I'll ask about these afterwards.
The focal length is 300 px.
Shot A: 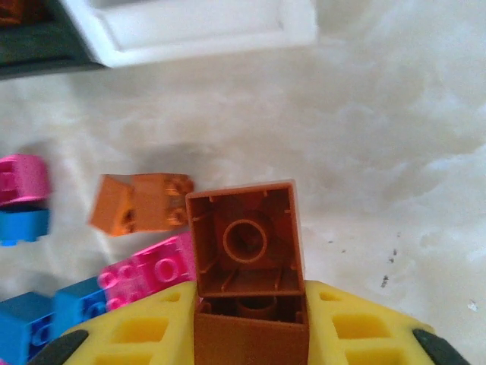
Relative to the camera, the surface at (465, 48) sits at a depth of 0.144 metres.
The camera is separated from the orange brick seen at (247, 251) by 0.097 metres.
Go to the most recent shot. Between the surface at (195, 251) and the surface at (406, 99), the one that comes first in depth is the surface at (195, 251).
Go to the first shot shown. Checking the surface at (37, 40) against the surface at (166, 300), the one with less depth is the surface at (166, 300).
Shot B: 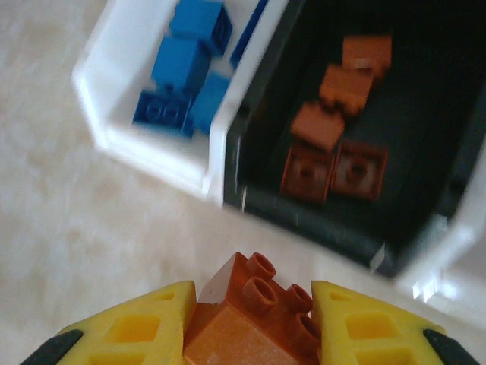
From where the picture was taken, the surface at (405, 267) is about 0.166 metres away.
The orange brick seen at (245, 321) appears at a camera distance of 0.067 metres.
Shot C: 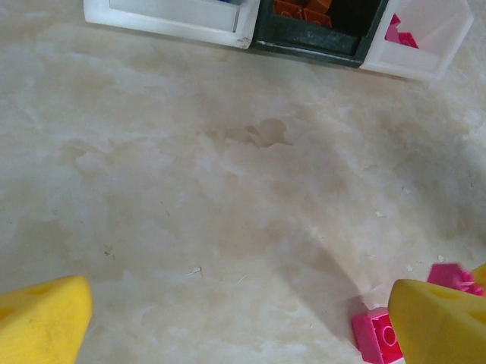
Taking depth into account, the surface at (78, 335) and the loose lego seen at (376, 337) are 0.200 metres apart.
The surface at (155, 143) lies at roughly 0.214 metres from the camera.
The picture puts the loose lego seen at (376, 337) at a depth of 0.209 metres.
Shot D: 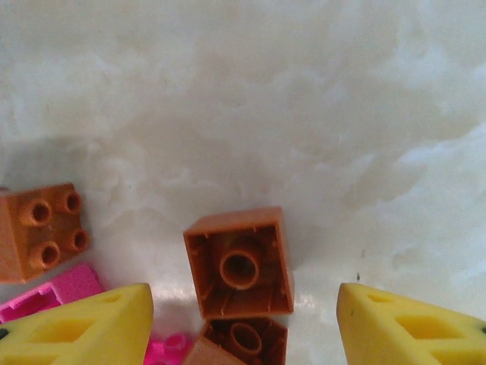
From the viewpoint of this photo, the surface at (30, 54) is 0.124 metres away.
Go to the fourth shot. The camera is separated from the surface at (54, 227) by 0.117 metres.
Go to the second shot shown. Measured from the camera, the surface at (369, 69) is 0.201 metres away.
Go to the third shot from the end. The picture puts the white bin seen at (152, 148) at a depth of 0.216 metres.
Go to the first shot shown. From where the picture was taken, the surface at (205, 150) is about 0.185 metres away.
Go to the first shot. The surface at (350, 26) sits 0.160 metres from the camera.
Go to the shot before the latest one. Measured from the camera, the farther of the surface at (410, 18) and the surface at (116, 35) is the surface at (410, 18).
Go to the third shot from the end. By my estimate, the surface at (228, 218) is 0.242 metres from the camera.
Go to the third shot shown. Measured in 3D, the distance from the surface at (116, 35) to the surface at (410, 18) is 0.341 metres.
